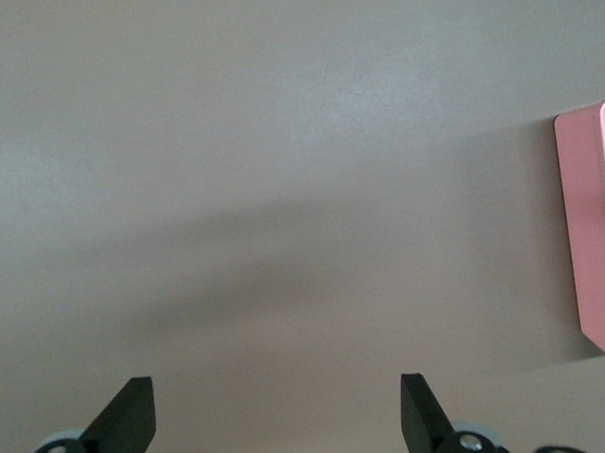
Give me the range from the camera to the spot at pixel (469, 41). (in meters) 0.506
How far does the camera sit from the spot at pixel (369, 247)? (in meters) 0.551
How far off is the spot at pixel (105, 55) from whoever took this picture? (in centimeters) 51.9
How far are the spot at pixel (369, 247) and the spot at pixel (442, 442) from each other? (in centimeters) 44.5
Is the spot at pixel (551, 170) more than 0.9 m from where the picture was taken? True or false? False.
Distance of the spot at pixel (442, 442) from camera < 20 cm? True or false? True.
